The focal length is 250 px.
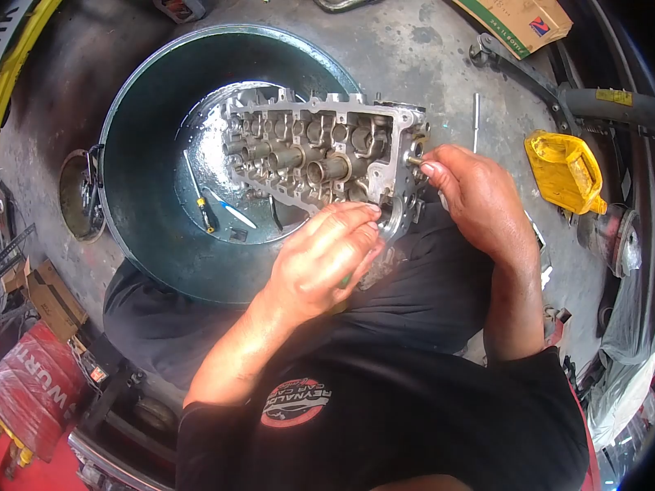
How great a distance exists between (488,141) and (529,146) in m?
0.174

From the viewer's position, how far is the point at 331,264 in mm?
191

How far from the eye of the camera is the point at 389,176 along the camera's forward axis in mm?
252

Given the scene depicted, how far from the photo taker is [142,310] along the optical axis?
318mm

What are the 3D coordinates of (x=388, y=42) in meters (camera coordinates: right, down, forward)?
(0.181, -0.563, 0.514)

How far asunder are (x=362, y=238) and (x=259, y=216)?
0.513 m

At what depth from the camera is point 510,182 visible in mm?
190

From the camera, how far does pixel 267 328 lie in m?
0.251

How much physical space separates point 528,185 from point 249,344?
3.141 feet

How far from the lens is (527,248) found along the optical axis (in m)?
0.175

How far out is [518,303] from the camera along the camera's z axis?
201 mm

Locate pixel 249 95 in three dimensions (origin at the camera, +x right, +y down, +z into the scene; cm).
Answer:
(-16.3, -33.3, 46.4)

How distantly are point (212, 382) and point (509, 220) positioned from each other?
0.374m

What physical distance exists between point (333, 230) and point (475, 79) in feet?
2.478

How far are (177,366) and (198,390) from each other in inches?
3.66

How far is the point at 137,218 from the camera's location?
478 millimetres

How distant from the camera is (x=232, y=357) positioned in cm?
26.3

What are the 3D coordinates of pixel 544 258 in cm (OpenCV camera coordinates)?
(79.2, 3.6, 65.6)
